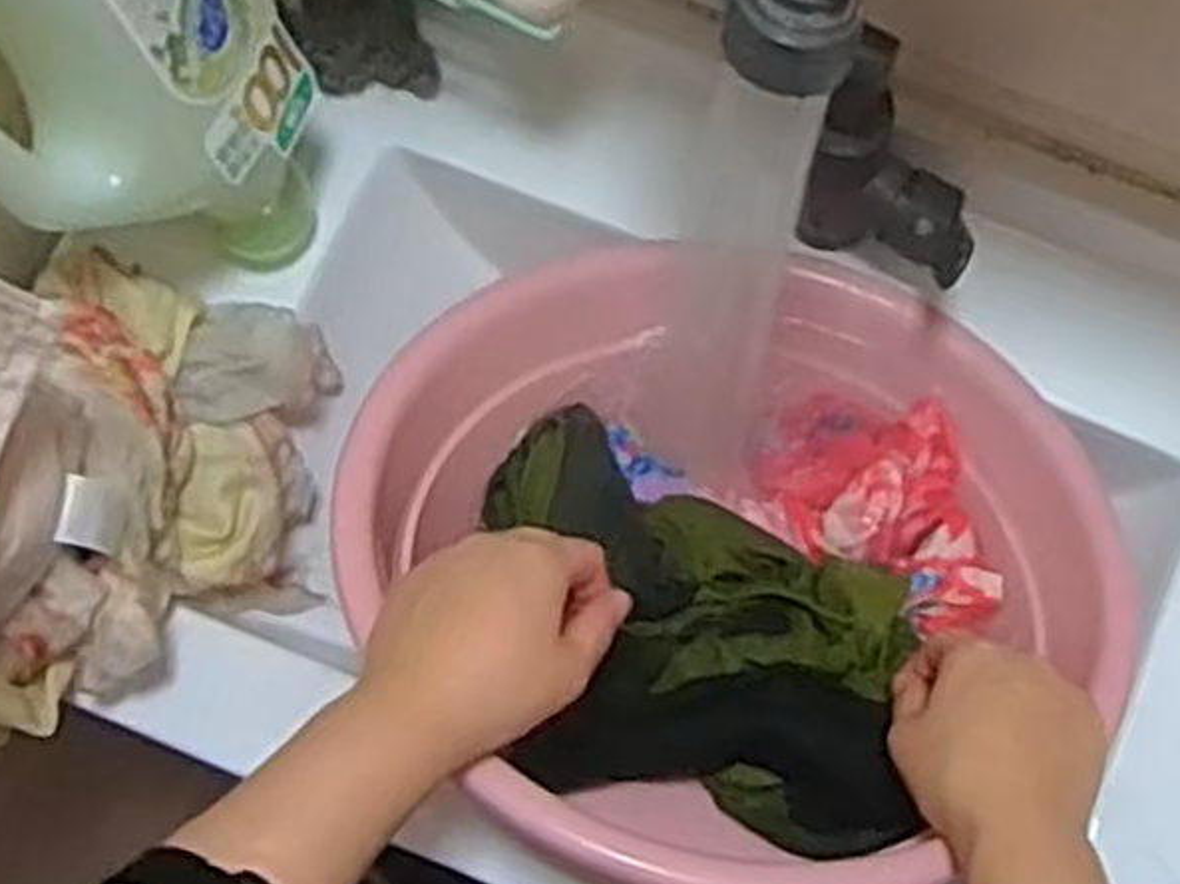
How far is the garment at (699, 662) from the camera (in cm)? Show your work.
Opposite edges: (535, 422), (922, 832)
Actual span ≈ 28.6 cm
Apparent span = √((922 − 535)² + (832 − 422)²) = 564 px
Focal length ≈ 1390 px
Depth = focal length × actual span / apparent span = 1390 × 28.6 / 564 = 70.5 cm
